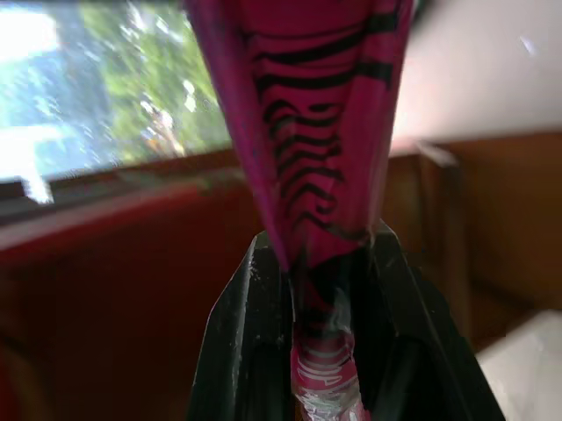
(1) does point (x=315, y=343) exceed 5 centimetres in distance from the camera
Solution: Yes
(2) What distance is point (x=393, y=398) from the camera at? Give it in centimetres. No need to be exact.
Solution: About 6 centimetres
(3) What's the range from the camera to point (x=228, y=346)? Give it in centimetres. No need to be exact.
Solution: About 6 centimetres
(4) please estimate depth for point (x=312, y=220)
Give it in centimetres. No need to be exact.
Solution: About 6 centimetres
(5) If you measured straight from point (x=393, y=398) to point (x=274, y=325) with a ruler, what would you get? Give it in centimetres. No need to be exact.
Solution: About 3 centimetres
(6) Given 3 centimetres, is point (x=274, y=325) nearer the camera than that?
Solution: No
